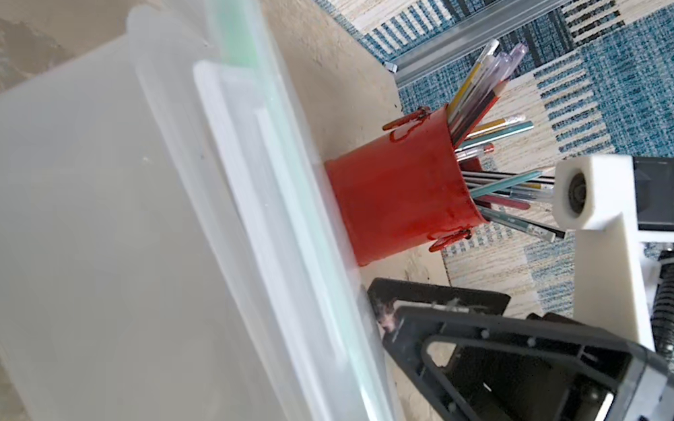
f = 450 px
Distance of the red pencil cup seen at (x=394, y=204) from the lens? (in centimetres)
Its depth is about 33.6cm.
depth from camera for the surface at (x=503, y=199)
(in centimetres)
Around 35.8cm.
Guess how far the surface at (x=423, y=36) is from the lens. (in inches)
Approximately 25.3in.
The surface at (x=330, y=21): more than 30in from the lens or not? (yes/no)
No
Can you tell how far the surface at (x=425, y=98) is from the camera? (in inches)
I'd say 26.7in.
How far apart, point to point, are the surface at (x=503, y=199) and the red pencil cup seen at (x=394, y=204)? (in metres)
About 0.095m.
